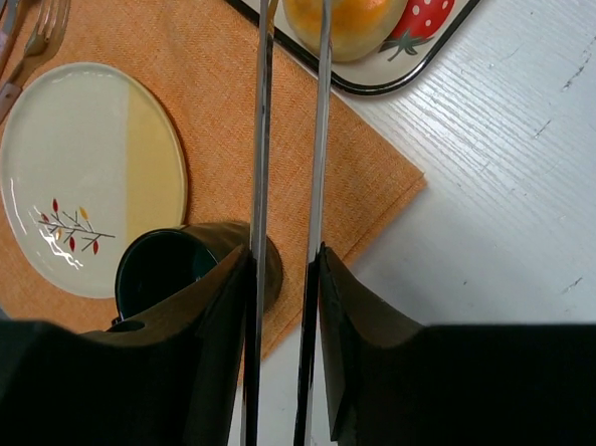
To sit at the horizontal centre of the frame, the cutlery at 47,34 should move right.
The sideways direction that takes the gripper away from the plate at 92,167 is right.
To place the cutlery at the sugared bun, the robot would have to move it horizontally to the right in the image.
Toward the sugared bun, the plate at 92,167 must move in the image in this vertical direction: up.
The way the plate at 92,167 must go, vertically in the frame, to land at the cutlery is up.
